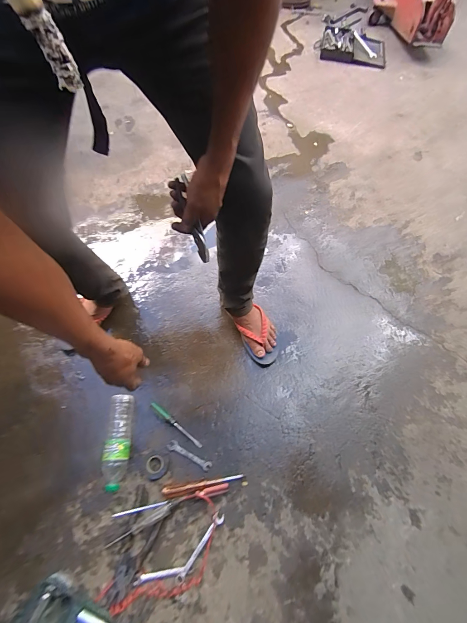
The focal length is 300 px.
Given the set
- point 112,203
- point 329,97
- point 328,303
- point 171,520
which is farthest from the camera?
point 329,97

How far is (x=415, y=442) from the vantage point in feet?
2.690

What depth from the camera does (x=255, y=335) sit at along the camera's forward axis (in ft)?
2.930

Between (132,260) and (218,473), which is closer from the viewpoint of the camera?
(218,473)

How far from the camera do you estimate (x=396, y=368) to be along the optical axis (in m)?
0.905

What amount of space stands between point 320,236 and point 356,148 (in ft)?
1.817

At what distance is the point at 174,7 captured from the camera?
1.282ft

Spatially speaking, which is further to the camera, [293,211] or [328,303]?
[293,211]

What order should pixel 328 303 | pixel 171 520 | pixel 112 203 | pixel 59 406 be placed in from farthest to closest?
pixel 112 203 → pixel 328 303 → pixel 59 406 → pixel 171 520

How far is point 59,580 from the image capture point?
65.6cm

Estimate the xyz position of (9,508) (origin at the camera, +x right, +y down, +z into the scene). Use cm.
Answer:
(-52.6, 46.1, 72.8)

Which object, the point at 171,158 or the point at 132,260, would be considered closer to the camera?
the point at 132,260

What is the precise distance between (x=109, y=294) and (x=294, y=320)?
55.9 centimetres

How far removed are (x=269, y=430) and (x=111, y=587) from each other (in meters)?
0.480

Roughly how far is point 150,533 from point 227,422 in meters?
0.298

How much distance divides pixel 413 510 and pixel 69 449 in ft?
2.875

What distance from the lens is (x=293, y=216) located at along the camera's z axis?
3.815ft

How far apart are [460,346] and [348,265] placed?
1.402ft

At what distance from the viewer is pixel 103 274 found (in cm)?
81.1

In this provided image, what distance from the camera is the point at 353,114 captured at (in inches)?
57.33

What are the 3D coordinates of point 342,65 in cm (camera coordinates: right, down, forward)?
(60.5, -136.5, 164.9)

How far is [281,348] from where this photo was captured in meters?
0.929

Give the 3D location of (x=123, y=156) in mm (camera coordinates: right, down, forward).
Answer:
(-461, -650, 1272)
